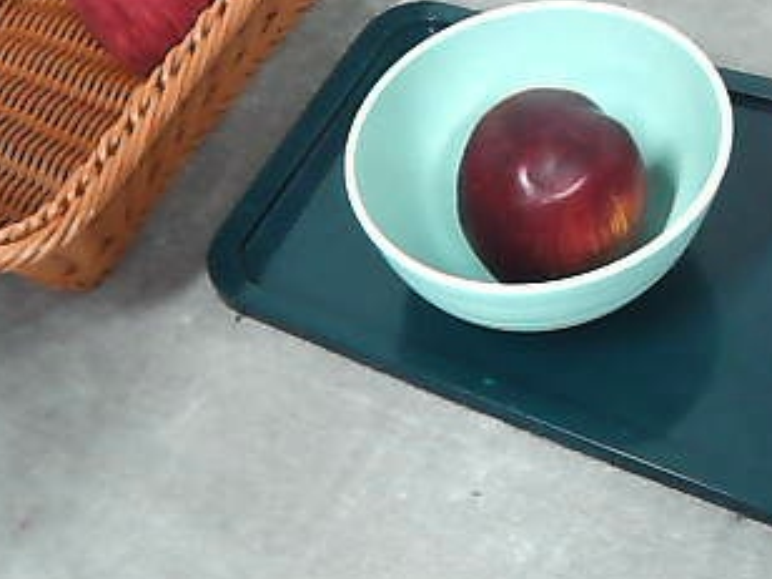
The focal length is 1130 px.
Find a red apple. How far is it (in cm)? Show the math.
Pixel: (550, 171)
Opposite edges: (459, 205), (641, 159)
Apparent size = √((641 − 459)² + (205 − 159)²) = 188 px
Physical size ≈ 5.9 cm
Depth = focal length × physical size / apparent size = 1130 × 5.9 / 188 = 35.5 cm
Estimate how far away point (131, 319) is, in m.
0.442
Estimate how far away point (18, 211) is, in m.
0.471
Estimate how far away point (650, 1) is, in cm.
46.1
